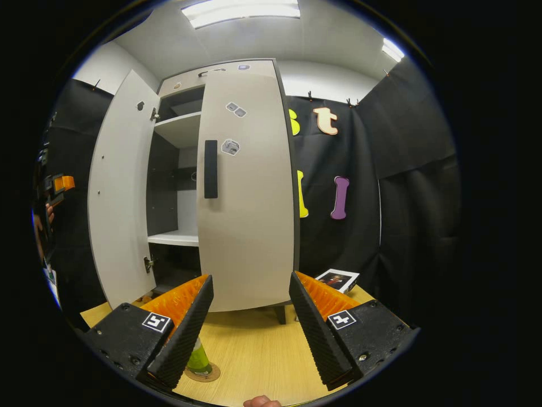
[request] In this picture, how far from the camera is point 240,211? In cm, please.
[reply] Approximately 35.7 cm.
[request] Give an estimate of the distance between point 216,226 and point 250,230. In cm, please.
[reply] Approximately 7.3 cm.
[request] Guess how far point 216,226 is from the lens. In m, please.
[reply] Approximately 0.342 m.
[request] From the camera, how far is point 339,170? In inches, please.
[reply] Approximately 38.4 in.
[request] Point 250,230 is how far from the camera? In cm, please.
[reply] Approximately 35.6 cm.
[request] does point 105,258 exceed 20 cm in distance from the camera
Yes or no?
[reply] Yes.
